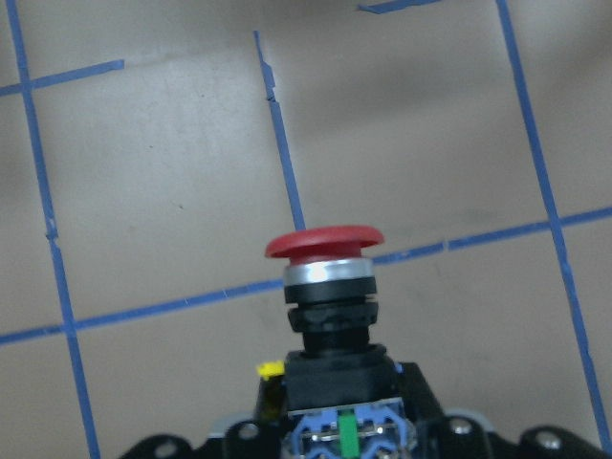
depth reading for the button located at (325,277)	13 cm
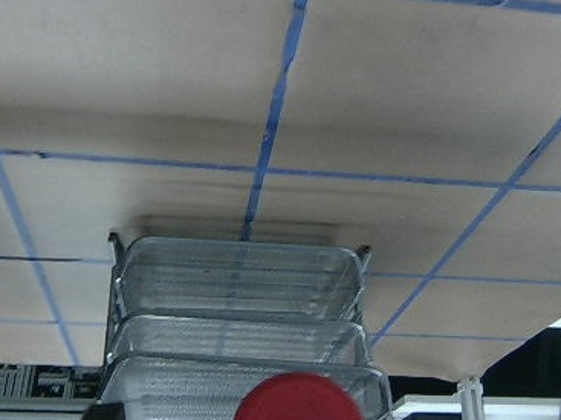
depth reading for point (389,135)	54 cm
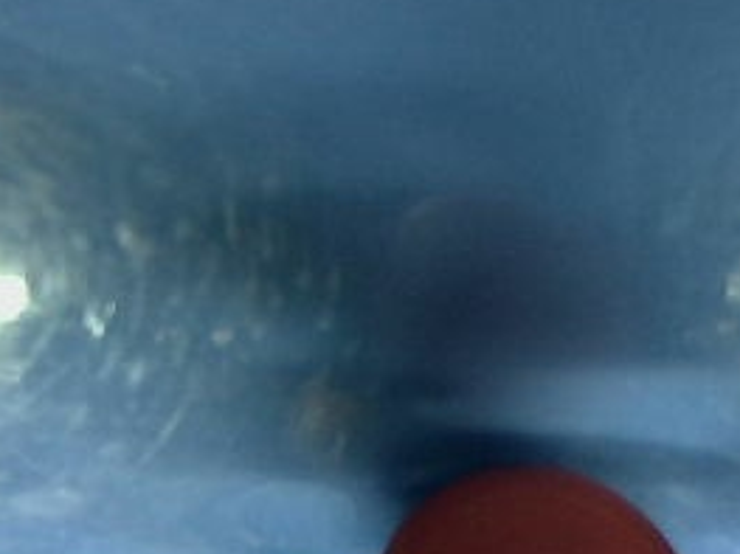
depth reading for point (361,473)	16 cm
